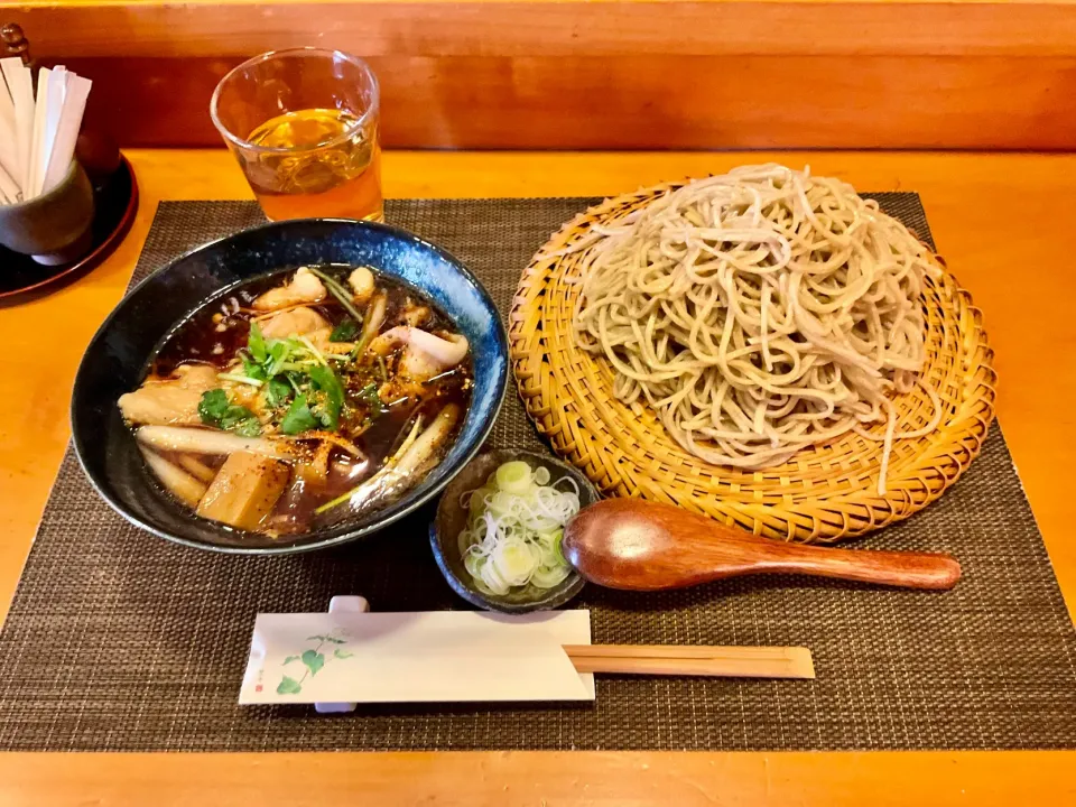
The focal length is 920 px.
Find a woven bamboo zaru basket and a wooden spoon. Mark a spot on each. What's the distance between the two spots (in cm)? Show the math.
Woven bamboo zaru basket: at (735, 492), depth ≈ 43.3 cm
Wooden spoon: at (720, 553), depth ≈ 41.1 cm
Gap across the image ≈ 2.7 cm
Depth gap = 43.3 − 41.1 = 2.2 cm
Straight-line distance = √(gap across the image² + depth gap²) = √(2.7² + 2.2²) = 3.5 cm
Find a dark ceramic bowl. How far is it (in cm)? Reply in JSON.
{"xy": [215, 279], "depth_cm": 46.0}
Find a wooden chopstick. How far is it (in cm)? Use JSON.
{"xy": [692, 660], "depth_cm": 40.5}
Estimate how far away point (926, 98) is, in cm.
58.7
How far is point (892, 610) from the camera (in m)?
0.423
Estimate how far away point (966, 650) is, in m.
0.411
